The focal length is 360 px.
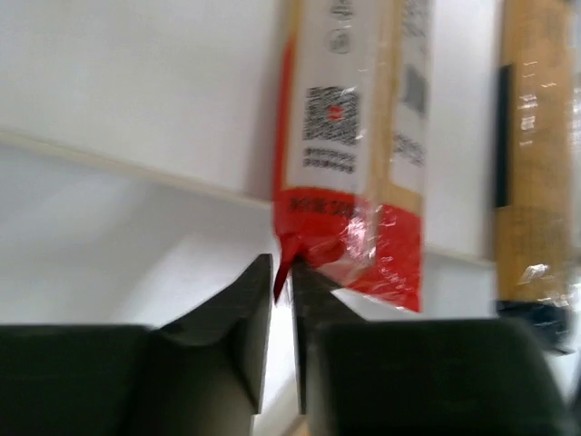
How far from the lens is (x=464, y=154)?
0.219 meters

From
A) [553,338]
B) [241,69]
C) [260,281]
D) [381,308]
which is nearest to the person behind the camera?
[260,281]

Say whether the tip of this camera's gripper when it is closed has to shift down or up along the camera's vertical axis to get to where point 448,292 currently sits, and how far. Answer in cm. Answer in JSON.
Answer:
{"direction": "down", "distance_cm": 4.4}

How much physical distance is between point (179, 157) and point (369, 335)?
0.364 feet

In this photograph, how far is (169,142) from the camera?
12.5 cm

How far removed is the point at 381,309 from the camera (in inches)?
10.28

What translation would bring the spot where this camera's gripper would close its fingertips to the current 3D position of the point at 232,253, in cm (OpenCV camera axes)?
(-2.9, 0.1, 5.5)

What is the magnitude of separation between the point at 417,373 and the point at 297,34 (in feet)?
0.459

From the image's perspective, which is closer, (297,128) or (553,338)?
(297,128)

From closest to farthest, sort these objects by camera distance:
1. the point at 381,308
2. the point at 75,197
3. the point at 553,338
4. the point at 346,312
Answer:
1. the point at 346,312
2. the point at 75,197
3. the point at 553,338
4. the point at 381,308

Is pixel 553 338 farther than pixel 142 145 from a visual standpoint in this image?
Yes

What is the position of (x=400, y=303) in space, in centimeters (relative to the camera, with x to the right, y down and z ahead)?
(4.6, 3.4, 15.0)

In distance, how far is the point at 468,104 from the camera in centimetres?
22.4

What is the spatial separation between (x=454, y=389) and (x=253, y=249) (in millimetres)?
185

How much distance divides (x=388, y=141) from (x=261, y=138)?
0.168ft

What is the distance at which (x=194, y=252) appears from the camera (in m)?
0.193

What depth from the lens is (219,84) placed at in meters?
0.136

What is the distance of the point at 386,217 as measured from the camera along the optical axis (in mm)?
142

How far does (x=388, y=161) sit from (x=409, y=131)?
0.020 metres

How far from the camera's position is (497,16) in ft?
0.824

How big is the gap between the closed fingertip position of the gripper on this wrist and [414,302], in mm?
62

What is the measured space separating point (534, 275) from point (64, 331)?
0.244 meters

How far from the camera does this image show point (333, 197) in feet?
0.415

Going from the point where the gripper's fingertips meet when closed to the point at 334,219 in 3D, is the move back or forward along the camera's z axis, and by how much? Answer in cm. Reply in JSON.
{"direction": "back", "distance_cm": 2.4}

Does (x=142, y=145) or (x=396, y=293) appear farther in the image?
(x=396, y=293)

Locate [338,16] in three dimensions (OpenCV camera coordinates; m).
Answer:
(0.018, -0.080, 0.137)

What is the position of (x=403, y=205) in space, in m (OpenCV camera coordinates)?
(0.046, -0.007, 0.148)
